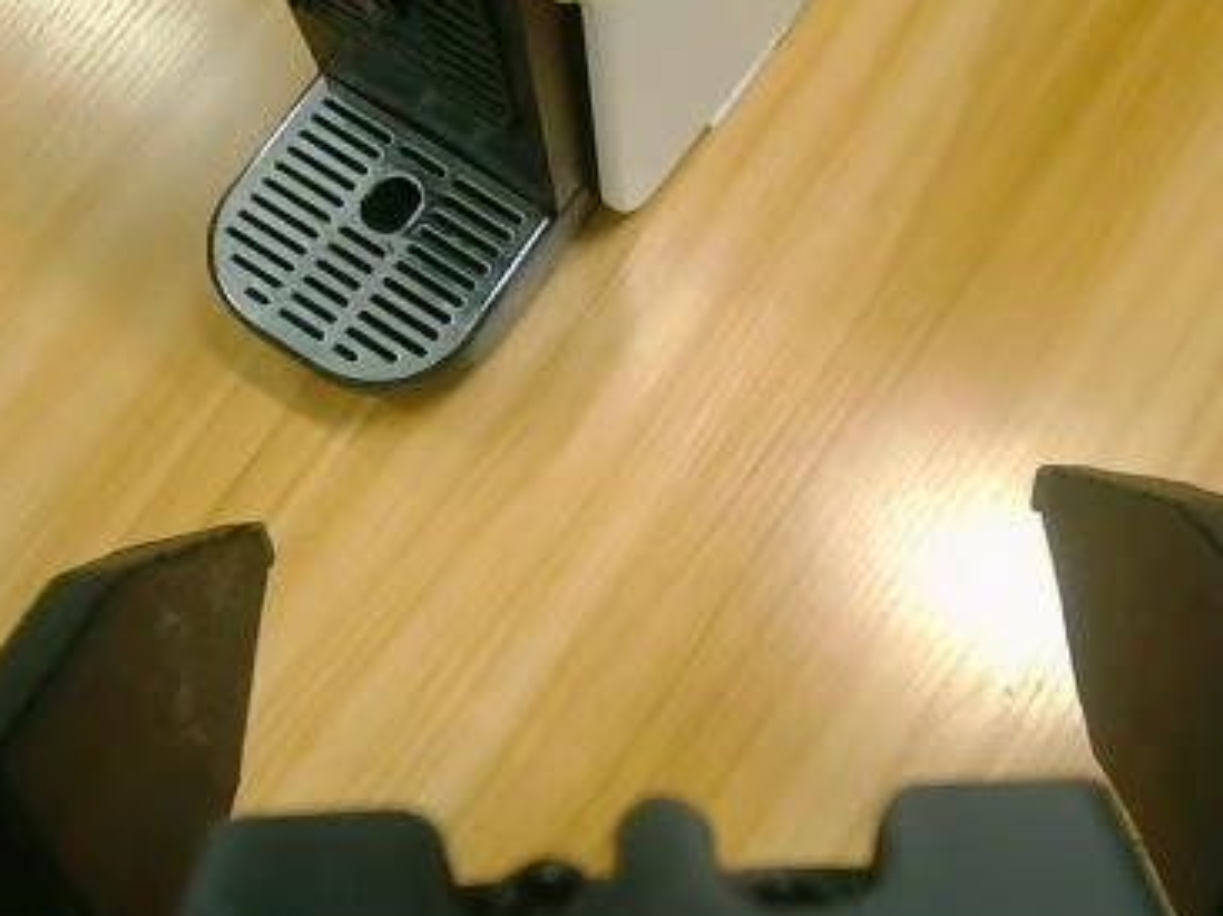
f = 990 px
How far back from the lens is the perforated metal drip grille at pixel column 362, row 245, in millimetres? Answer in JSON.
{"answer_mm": 285}
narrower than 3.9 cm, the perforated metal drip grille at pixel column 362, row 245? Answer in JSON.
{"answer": false}
